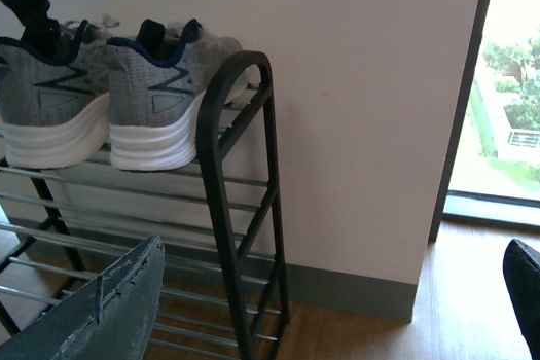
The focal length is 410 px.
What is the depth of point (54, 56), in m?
0.375
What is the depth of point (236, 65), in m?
0.399
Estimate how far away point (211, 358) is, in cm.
77.0
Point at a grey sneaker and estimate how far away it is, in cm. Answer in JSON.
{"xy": [51, 71], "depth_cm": 35.8}
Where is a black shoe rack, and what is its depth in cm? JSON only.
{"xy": [210, 353], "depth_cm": 76.4}
